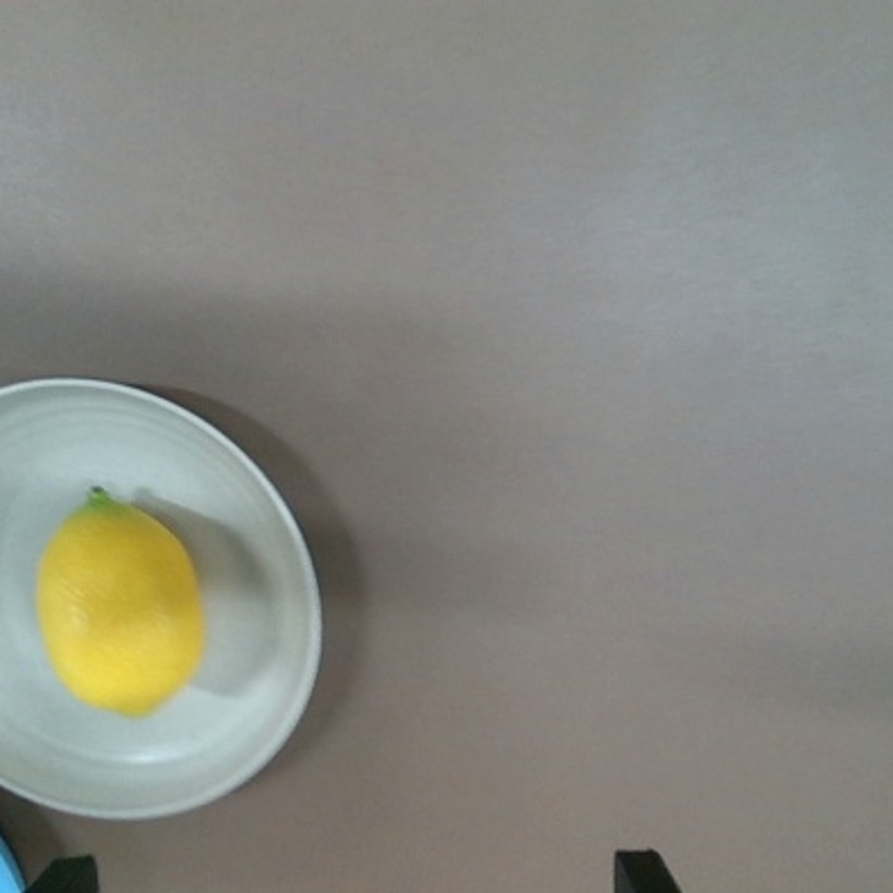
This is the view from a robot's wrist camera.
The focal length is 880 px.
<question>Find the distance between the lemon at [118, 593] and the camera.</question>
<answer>I'd estimate 32.3 centimeters.</answer>
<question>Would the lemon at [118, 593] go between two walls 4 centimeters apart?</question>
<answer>no</answer>
